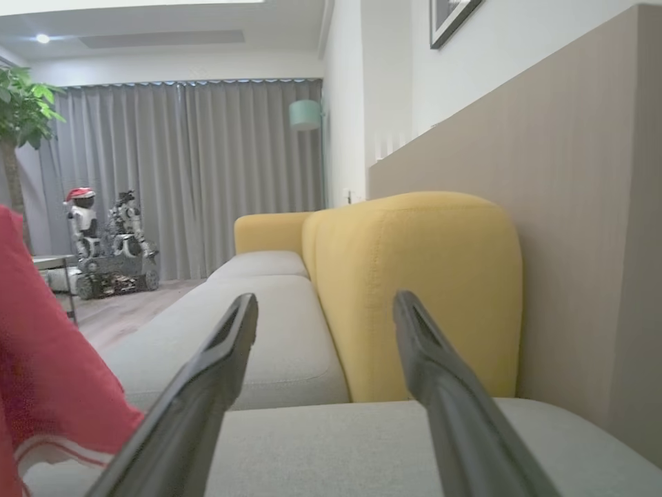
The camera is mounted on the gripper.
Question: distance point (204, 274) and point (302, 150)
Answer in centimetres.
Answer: 173.1

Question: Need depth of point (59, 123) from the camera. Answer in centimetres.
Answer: 347.8

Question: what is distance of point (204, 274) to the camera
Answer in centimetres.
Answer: 372.6

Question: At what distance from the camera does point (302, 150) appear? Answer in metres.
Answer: 3.778

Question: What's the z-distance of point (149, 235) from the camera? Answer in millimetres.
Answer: 3643

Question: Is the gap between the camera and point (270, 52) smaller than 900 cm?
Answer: yep

